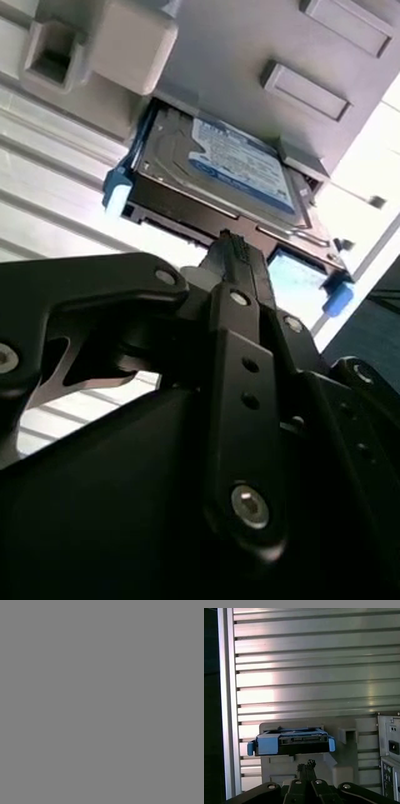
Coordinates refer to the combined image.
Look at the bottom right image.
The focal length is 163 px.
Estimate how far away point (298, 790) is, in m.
0.103
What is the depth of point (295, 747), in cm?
21.6
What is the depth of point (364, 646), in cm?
37.1
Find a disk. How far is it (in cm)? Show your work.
Position in the image: (289, 744)
Edges: (250, 741), (334, 741)
Apparent span = 334 − 250 = 84 px
True span ≈ 11.1 cm
Distance from the camera = focal length × true span / apparent span = 163 × 11.1 / 84 = 21.5 cm
